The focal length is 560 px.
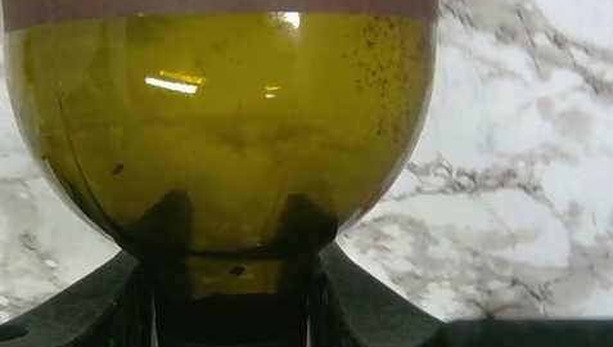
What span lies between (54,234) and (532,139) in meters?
0.320

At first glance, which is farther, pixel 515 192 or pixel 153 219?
pixel 515 192

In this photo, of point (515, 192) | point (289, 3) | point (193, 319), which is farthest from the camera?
point (515, 192)

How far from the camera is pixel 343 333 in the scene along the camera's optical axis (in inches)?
2.87

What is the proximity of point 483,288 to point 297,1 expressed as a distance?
1.161 ft

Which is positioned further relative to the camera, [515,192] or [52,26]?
[515,192]

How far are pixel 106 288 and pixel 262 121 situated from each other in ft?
0.127

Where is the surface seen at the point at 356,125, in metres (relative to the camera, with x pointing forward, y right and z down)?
(0.090, 0.008, -0.008)

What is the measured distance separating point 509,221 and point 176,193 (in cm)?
34.7

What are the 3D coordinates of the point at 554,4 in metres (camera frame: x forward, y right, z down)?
(0.385, 0.166, -0.114)

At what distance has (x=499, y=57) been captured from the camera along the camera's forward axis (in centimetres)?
38.1

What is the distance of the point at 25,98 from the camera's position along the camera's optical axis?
0.090m

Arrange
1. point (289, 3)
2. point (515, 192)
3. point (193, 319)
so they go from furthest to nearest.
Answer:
point (515, 192) > point (193, 319) > point (289, 3)

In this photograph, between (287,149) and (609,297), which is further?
(609,297)

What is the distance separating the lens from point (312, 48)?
8.3 cm

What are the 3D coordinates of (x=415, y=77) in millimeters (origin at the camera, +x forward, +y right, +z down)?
(98, 19, -17)

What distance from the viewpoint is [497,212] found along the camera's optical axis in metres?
0.392

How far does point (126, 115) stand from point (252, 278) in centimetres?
3.8

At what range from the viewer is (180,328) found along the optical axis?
0.107 metres

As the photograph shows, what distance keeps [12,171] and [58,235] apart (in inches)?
1.90

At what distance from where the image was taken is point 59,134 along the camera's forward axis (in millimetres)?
88

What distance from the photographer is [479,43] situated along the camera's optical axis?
377 millimetres

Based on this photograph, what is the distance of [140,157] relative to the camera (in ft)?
0.278
